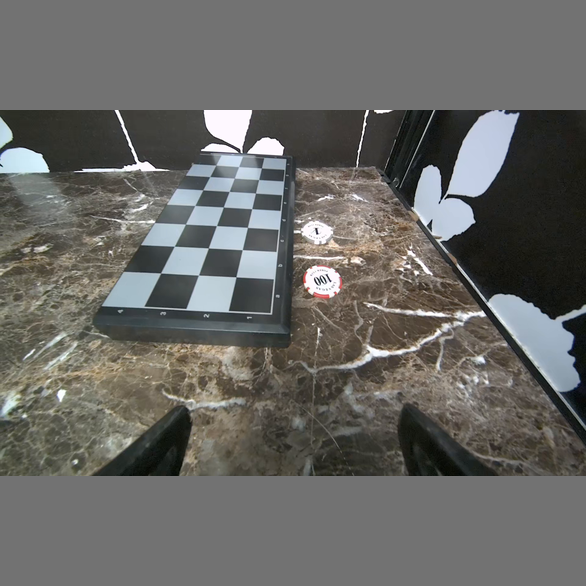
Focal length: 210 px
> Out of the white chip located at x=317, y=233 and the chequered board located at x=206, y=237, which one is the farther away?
white chip
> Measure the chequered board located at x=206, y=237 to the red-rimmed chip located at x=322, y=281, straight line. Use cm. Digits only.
12.1
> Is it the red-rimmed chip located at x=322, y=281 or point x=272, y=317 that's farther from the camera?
red-rimmed chip located at x=322, y=281
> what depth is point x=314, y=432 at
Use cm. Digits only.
13.9
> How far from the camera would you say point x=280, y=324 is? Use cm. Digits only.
15.0
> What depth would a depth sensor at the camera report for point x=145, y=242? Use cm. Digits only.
19.2
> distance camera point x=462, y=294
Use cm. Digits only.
21.3
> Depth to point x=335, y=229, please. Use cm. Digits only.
26.2
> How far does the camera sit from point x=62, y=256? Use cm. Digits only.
21.6
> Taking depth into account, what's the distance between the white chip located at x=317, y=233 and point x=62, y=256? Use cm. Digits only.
27.8
